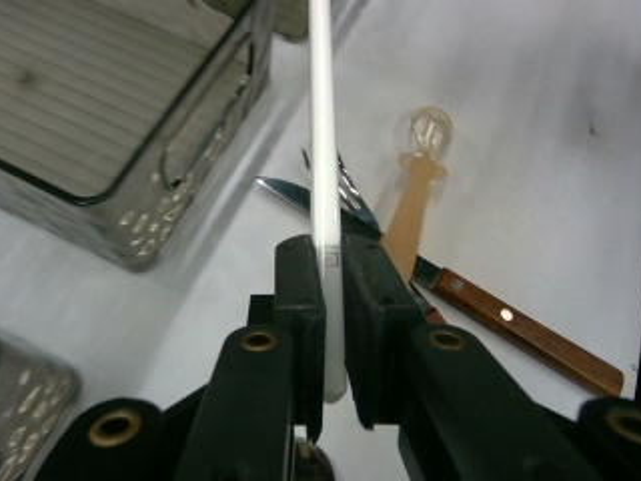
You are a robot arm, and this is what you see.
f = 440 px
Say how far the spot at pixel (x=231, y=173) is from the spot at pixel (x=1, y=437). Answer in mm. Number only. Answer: 158
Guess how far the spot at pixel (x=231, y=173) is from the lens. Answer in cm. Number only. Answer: 24.2
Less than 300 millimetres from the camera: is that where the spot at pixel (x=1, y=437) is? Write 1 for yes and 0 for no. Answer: 1
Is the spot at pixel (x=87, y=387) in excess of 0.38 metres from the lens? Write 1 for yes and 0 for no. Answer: 0
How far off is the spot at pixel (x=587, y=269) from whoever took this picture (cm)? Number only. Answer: 24.8
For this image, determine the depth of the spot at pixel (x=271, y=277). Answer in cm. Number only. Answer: 22.2
